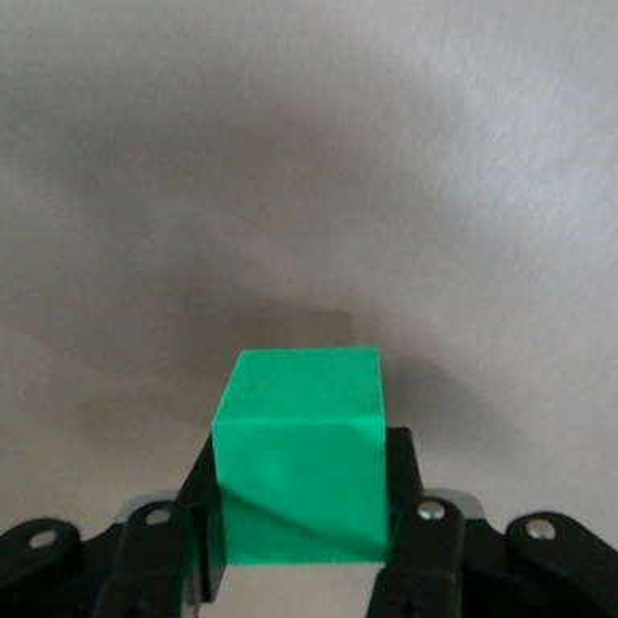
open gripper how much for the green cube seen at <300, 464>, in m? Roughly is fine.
0.03 meters
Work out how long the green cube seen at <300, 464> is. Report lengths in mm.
49 millimeters
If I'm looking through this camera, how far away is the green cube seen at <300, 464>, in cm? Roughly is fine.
12 centimeters
